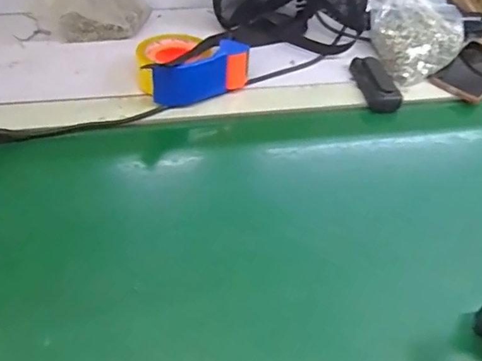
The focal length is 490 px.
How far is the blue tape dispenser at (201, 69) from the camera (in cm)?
69.9
